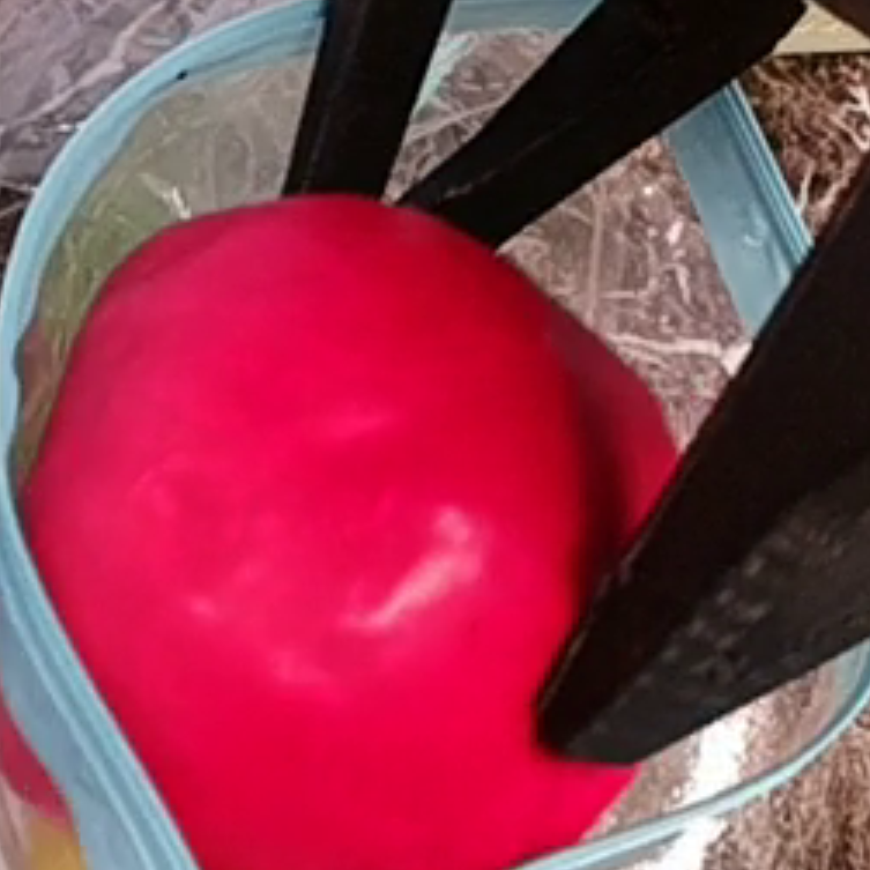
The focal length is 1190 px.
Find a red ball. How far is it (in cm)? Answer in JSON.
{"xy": [344, 473], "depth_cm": 9.0}
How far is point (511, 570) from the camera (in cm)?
9.2
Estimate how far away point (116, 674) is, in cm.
9.4
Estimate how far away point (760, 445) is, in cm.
7.6
